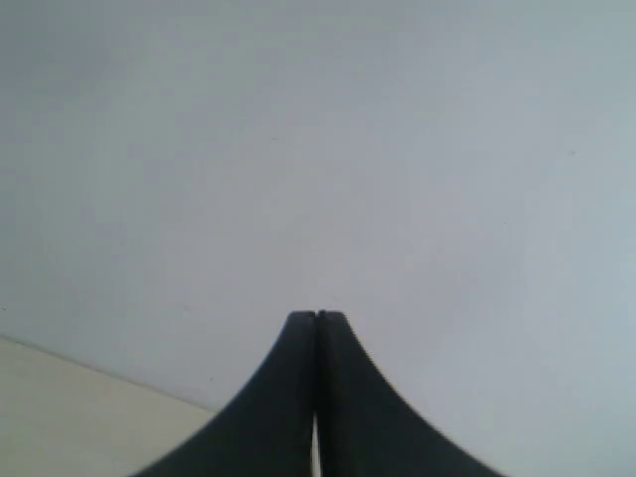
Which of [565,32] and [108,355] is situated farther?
[108,355]

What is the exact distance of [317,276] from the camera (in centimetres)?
58.8

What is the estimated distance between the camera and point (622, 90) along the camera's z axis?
0.523 meters

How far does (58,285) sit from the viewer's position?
1.778 feet

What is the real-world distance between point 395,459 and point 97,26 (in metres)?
0.463

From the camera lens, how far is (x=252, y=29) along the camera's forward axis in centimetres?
45.0

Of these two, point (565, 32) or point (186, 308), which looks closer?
point (565, 32)

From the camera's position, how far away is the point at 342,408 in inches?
2.99

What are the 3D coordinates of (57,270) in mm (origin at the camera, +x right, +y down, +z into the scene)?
(-280, 59, 533)

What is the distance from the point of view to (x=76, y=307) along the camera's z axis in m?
0.559

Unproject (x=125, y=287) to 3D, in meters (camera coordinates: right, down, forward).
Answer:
(-0.216, 0.081, 0.558)

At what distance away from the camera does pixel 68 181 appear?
0.490 metres

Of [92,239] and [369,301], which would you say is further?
[369,301]

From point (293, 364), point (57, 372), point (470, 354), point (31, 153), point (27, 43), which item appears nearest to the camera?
point (293, 364)

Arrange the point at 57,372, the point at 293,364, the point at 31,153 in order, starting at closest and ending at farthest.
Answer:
1. the point at 293,364
2. the point at 31,153
3. the point at 57,372

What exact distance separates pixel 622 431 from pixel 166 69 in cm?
90.6

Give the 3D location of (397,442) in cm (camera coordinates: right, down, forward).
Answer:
(1.1, 3.0, 6.6)

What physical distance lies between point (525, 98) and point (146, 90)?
381 millimetres

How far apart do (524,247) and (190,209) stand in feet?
1.318

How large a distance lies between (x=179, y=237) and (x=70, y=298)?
0.470 feet

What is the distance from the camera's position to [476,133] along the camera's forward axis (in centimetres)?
52.8

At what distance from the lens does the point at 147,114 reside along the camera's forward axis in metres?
0.472

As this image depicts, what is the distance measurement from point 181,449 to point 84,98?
0.460 metres
